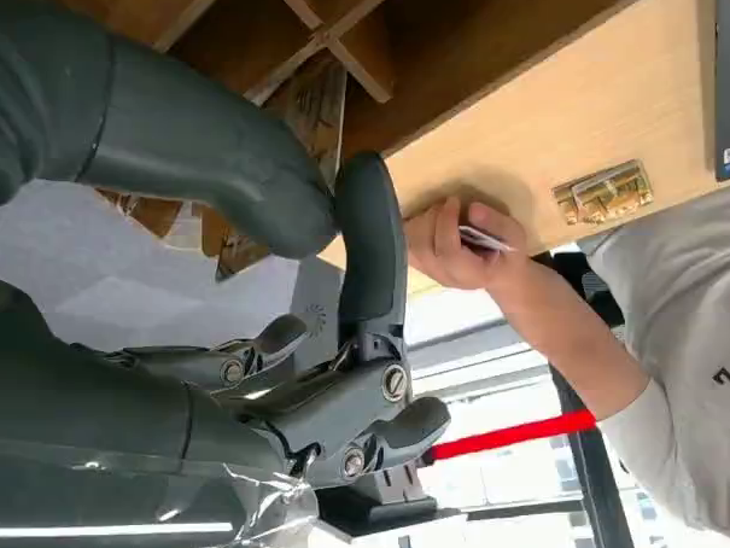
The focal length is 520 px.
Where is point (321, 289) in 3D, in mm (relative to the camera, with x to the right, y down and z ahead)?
(-114, 39, 1362)

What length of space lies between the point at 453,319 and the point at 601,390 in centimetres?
247.7

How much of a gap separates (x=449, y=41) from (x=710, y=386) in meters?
0.634

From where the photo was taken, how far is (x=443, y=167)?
15.84 inches

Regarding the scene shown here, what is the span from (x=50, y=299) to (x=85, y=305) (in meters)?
0.143

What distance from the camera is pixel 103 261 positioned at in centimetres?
190.5

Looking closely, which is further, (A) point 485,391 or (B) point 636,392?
(A) point 485,391

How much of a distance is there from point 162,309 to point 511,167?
2.228 metres

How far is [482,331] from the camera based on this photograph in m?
3.324

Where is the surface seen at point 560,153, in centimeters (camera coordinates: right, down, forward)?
(15.2, -9.4, 40.9)

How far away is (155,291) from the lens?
2190 mm

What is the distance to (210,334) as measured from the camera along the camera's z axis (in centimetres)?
273.3

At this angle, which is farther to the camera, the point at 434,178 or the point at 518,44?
the point at 434,178

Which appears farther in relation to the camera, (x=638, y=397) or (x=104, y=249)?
(x=104, y=249)

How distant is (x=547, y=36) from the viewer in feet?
0.402

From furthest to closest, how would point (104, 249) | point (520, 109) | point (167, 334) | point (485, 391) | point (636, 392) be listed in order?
point (485, 391) → point (167, 334) → point (104, 249) → point (636, 392) → point (520, 109)

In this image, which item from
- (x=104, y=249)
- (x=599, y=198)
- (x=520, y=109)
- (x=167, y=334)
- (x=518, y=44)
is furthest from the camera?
(x=167, y=334)

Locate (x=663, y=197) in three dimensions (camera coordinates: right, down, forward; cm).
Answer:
(28.0, -7.2, 49.4)

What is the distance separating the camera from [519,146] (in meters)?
0.391

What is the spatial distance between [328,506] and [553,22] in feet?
3.671

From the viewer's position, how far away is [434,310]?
9.488ft

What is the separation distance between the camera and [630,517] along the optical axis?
287.3 cm

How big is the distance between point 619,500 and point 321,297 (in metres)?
2.412
